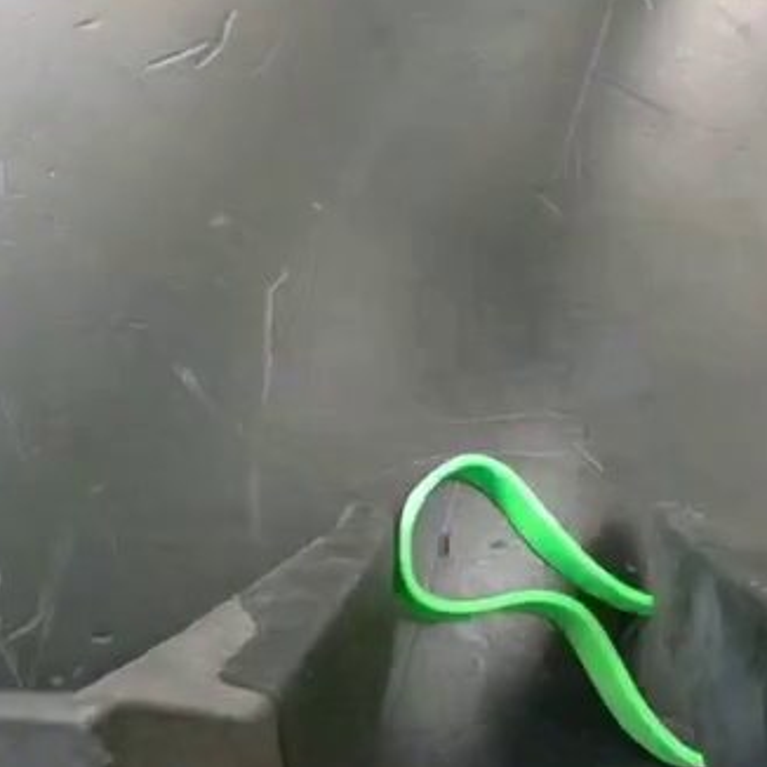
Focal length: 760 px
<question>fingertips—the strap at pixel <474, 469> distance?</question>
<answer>approx. 12 mm</answer>
